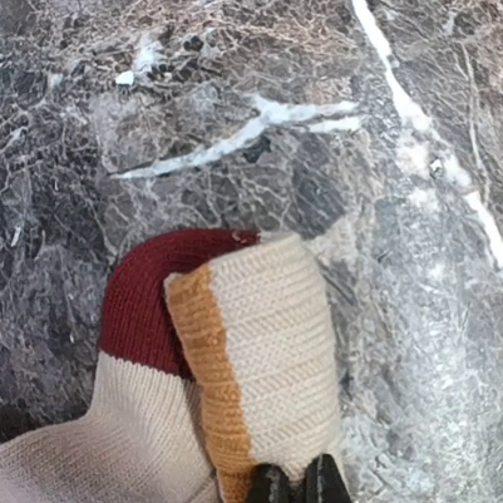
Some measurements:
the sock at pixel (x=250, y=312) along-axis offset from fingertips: 0.7 centimeters
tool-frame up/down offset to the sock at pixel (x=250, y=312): 4.2 centimeters up
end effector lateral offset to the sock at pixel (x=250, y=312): 1.0 centimeters to the left
